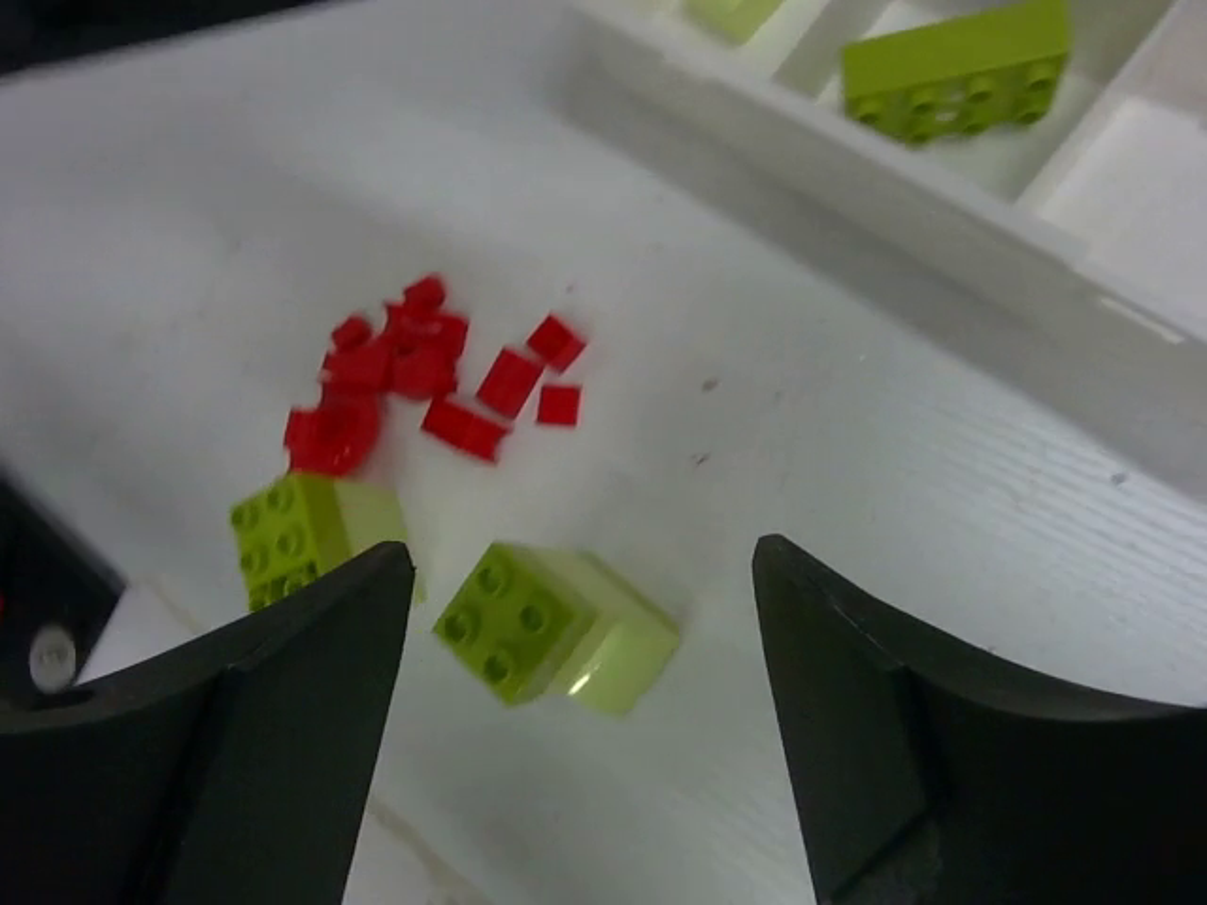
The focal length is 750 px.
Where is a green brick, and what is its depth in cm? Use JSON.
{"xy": [308, 523], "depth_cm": 24.8}
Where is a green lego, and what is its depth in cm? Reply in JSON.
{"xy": [970, 74], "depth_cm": 21.8}
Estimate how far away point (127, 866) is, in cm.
6.5
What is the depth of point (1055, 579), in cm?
22.1
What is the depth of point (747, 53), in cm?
28.0
